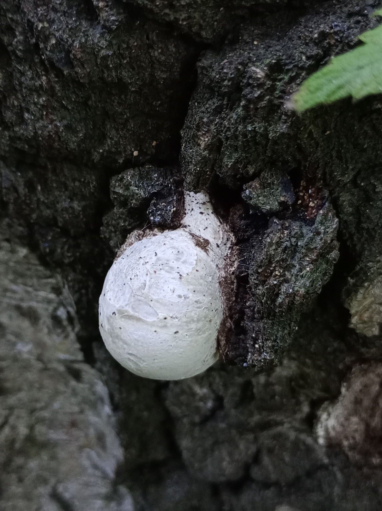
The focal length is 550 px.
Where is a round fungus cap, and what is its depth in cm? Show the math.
Location: (168, 297)
Opposite edges: (140, 375), (202, 194)
Size in the image = √((202 - 140)² + (375 - 194)²) = 191 px
True size ≈ 5.8 cm
Distance = focal length · true size / size in the image = 550 · 5.8 / 191 = 16.7 cm
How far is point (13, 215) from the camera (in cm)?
21.2
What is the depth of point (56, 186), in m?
0.200
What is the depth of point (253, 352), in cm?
17.1
